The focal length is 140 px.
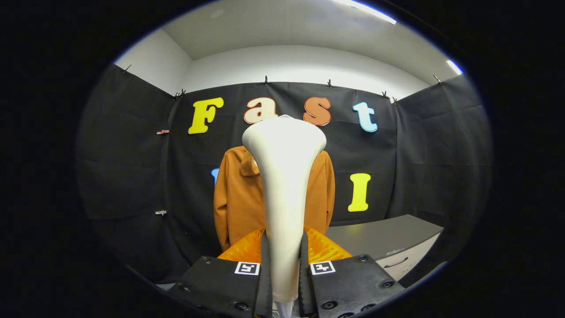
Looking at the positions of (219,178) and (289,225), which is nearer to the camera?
(289,225)

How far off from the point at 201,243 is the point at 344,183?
115.2cm

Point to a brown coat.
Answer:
(238, 194)

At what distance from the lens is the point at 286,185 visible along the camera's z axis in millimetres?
119

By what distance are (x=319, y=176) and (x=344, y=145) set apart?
55.6cm

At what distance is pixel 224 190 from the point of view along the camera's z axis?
0.465 metres

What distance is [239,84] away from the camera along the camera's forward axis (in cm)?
93.6

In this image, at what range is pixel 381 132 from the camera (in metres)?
0.899

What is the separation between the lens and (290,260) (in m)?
0.100

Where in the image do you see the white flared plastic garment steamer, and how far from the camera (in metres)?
(284,177), 0.120 metres

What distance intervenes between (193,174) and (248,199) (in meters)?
0.623

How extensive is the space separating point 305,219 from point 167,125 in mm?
1260

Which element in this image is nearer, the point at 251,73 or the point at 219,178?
the point at 219,178

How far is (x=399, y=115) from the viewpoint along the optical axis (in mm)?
886

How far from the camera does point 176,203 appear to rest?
800 mm

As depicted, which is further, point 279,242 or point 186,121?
point 186,121

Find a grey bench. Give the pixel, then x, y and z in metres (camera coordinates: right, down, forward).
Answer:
(384, 238), at (0.360, 0.309, 0.369)

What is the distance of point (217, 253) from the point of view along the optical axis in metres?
0.801

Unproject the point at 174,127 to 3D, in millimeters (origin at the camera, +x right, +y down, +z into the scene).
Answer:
(-893, -342, 861)

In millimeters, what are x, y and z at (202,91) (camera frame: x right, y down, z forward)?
(-700, -710, 915)
